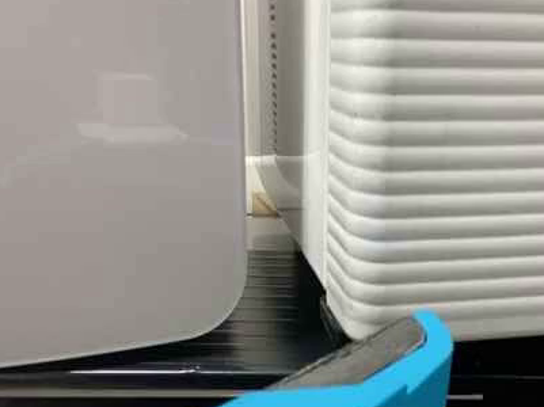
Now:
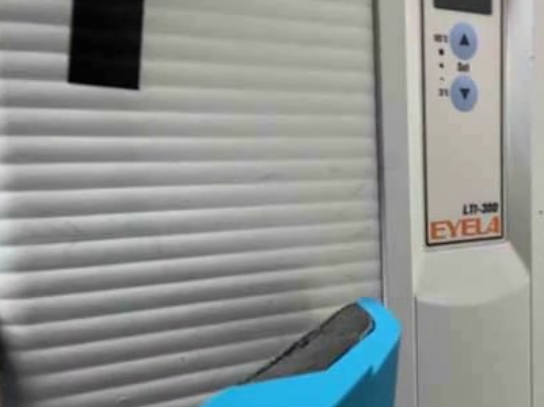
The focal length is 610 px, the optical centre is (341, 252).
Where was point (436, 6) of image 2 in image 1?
out of view
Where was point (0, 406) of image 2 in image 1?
out of view
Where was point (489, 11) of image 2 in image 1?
out of view
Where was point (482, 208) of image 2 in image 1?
out of view
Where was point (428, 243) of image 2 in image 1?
out of view
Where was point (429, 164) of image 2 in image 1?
out of view
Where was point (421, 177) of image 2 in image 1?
out of view
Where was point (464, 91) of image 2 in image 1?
out of view
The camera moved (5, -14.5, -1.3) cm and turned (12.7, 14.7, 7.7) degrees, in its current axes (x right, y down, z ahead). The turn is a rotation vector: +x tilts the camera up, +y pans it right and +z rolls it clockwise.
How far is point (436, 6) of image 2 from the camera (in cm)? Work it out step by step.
In image 1: out of view, so can't triangulate
Depth ≈ 17.6 cm
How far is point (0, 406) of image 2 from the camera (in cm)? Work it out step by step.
In image 1: out of view, so can't triangulate
Depth ≈ 13.7 cm
